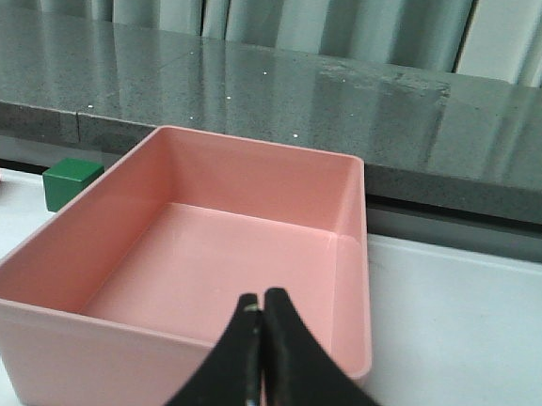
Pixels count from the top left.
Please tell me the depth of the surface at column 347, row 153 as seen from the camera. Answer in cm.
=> 56.1
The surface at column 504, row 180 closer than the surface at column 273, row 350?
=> No.
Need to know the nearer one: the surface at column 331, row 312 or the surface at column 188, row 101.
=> surface at column 331, row 312
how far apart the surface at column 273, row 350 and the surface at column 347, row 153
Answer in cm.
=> 49.0
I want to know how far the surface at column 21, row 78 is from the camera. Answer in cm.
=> 64.5
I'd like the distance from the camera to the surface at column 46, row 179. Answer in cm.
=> 52.1
